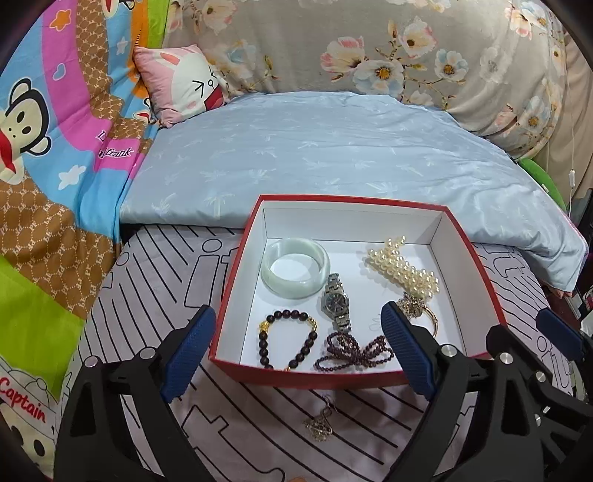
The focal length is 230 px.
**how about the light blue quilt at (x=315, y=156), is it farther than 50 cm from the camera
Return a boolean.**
False

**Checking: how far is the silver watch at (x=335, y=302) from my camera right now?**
From the lens, the silver watch at (x=335, y=302) is about 20.7 cm away.

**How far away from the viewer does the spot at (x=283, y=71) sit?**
From the lens, the spot at (x=283, y=71) is about 76.3 cm away.

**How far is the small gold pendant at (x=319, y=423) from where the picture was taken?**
The distance between the lens and the small gold pendant at (x=319, y=423) is 13.6 cm.

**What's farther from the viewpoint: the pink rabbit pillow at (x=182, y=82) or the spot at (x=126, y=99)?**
Of the pink rabbit pillow at (x=182, y=82) and the spot at (x=126, y=99), the one farther from the camera is the pink rabbit pillow at (x=182, y=82).

